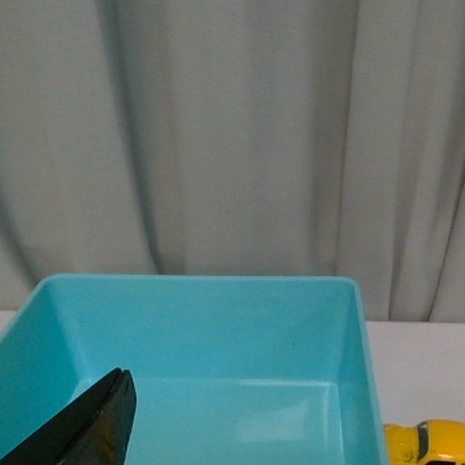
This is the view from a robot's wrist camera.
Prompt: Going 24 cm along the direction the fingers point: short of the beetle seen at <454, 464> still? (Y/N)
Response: N.

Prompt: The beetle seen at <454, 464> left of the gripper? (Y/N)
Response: N.

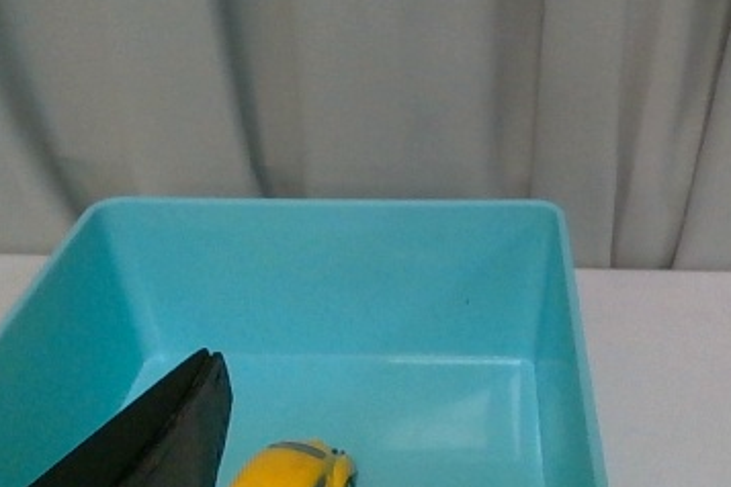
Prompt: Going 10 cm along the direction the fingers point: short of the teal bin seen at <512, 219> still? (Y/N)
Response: Y.

